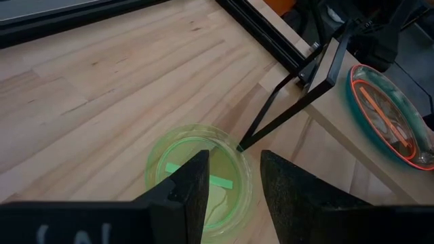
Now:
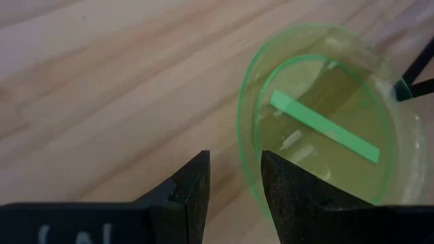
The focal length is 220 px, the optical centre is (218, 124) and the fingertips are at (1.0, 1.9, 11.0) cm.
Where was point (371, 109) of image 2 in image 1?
[225, 160]
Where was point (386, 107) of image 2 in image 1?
[233, 158]
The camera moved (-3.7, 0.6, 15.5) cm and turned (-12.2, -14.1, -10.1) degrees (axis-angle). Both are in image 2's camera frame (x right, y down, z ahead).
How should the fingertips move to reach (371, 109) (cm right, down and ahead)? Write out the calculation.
Same point in image 1: (225, 160)
Lens distortion: small
Without the rotation = (225, 160) rotated by (12.2, 14.1, 10.1) degrees = (278, 119)
Parallax in x = 278 - 371 = -93 px
Pixels from centre = 278 - 218 = 60 px
Depth = (focal length × move right - pixels from centre × move ahead) / parallax = (220 × (-3.7) - 60 × 15.5) / (-93) = (-814 - 930) / (-93) = -1744 / (-93) = 18.8 cm
Right of the camera ≈ 13.3 cm
Down from the camera ≈ -1.3 cm
From the fingertips = (right, down, depth) - fingertips = (13.3, -1.3, 18.8) - (1.0, 1.9, 11.0) = (12.3, -3.2, 7.8) cm
Between the fingers? no
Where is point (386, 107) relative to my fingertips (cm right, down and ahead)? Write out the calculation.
Same point in image 1: (233, 158)
Lens distortion: small
Without the rotation = (233, 158) rotated by (12.2, 14.1, 10.1) degrees = (287, 118)
Parallax in x = 287 - 386 = -99 px
Pixels from centre = 287 - 218 = 69 px
Depth = (focal length × move right - pixels from centre × move ahead) / parallax = (220 × (-3.7) - 69 × 15.5) / (-99) = (-814 - 1069.5) / (-99) = -1883.5 / (-99) = 19.0 cm
Right of the camera ≈ 14.7 cm
Down from the camera ≈ -1.5 cm
From the fingertips = (right, down, depth) - fingertips = (14.7, -1.5, 19.0) - (1.0, 1.9, 11.0) = (13.7, -3.4, 8.0) cm
Between the fingers? no
